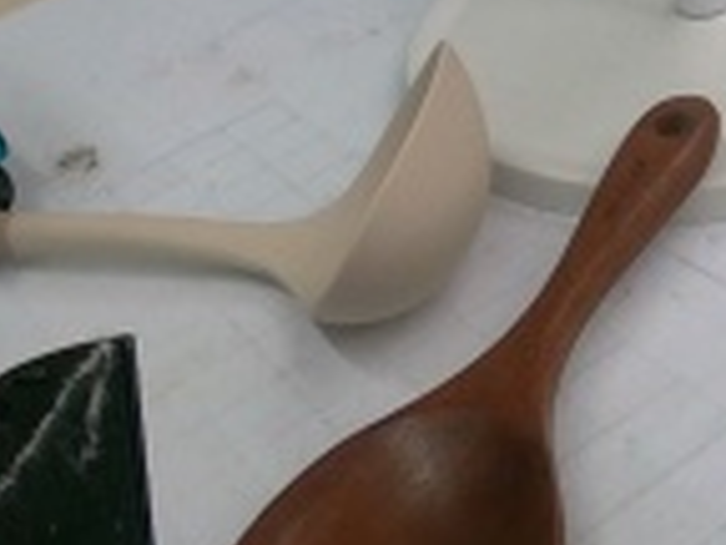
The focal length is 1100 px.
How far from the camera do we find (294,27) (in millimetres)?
468

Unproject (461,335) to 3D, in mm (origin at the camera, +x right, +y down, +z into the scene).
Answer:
(26, 17, 293)

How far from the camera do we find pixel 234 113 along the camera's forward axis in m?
0.42

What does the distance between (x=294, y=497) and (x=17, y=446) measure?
0.17 metres

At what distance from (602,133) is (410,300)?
0.09 metres

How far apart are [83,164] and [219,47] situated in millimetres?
86

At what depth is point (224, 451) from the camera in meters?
0.28

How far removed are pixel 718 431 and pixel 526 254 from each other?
0.09 m

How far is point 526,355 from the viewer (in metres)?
0.25

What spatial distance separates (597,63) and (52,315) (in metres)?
0.19

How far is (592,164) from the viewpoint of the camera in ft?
1.05

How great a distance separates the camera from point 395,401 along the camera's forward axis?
280 mm

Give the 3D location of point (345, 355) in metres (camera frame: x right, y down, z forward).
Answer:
(-0.005, 0.023, 0.298)

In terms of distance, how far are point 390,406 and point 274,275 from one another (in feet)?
0.23

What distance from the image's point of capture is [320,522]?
0.23 meters

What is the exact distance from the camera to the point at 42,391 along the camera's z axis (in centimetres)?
8.9

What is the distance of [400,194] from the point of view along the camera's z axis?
27.0 cm

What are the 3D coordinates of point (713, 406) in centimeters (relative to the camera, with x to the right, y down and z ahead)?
(8.2, 3.1, 25.1)
